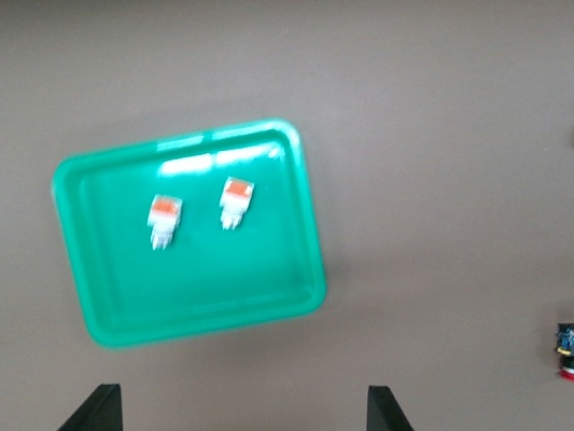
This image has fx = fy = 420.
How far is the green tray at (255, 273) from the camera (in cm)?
55.9
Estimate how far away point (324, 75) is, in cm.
55.9
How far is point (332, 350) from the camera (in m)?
0.600
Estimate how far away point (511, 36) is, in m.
0.554
